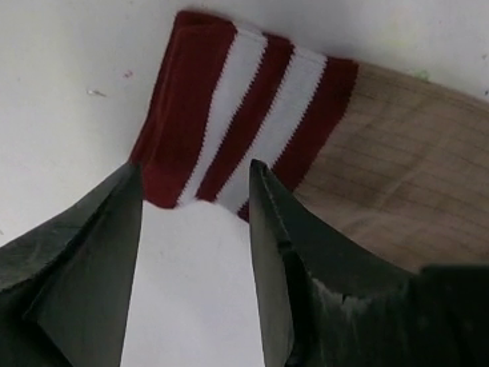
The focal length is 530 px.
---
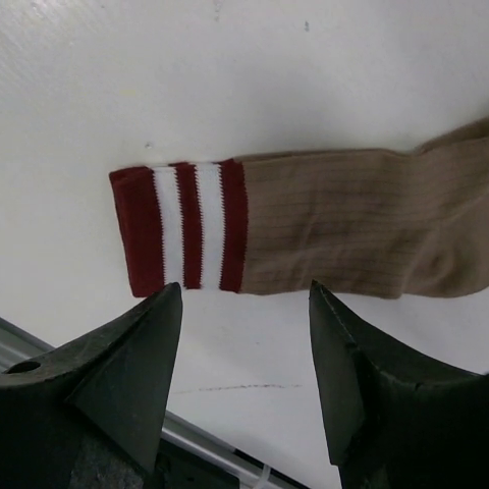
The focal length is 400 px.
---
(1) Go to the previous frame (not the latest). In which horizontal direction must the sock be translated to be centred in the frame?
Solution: left
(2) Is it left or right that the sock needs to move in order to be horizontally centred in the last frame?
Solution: left
